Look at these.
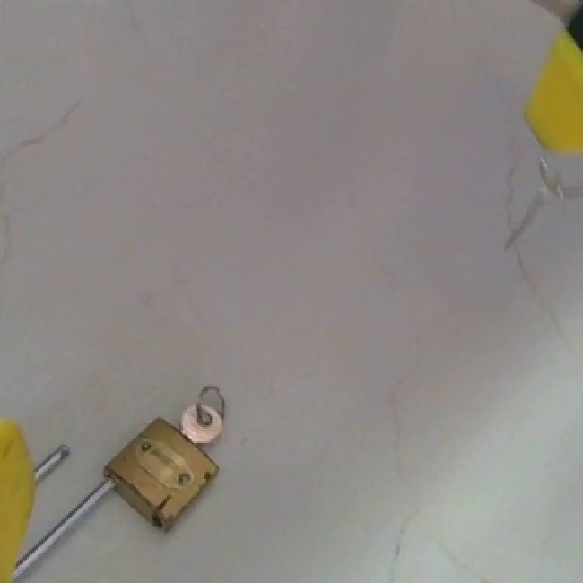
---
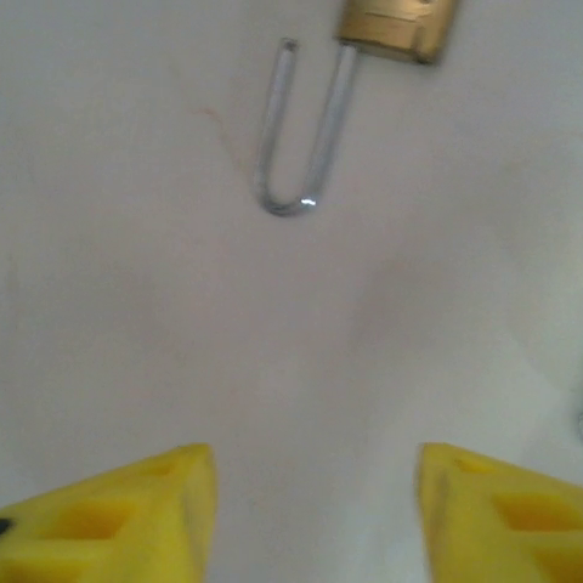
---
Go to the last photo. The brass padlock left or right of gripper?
right
